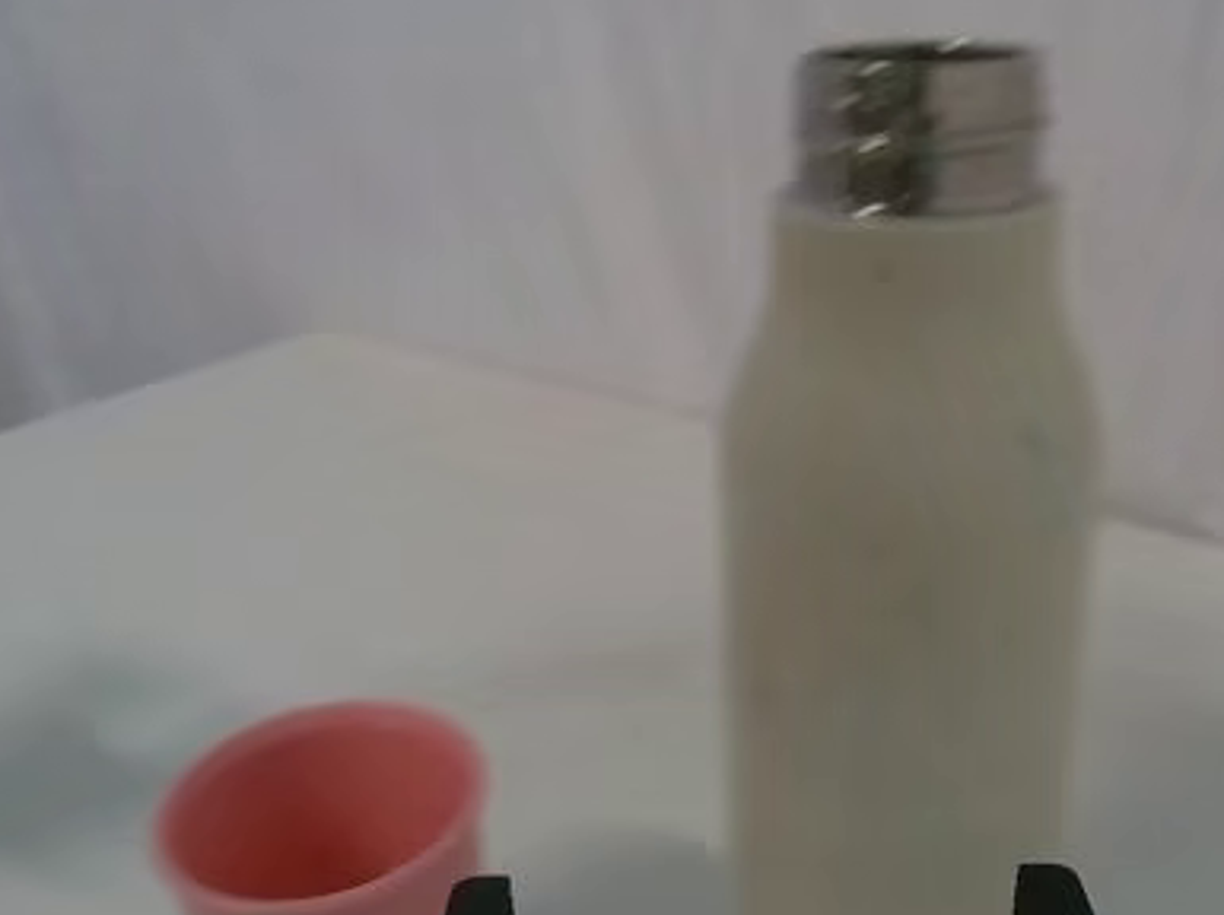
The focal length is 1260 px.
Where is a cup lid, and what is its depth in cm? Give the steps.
Location: (923, 135)
Edge pixels: (799, 127), (1044, 127)
Apparent size = 1044 - 799 = 245 px
Physical size ~ 3.8 cm
Depth = focal length * physical size / apparent size = 1260 * 3.8 / 245 = 19.5 cm
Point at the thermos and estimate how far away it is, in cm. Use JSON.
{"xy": [907, 649], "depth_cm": 21.1}
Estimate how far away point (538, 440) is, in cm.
66.7
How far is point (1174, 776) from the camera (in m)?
0.381
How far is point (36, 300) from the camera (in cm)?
102.7
